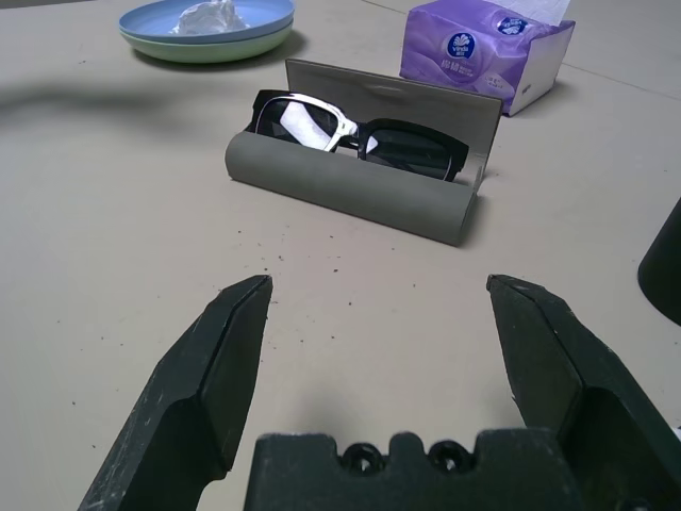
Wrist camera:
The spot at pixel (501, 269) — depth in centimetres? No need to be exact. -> 21 cm
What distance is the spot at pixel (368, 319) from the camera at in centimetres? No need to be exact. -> 19 cm
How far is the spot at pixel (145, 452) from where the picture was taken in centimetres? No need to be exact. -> 7 cm
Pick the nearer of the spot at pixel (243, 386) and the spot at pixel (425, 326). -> the spot at pixel (243, 386)
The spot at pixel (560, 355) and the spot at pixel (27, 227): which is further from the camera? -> the spot at pixel (27, 227)
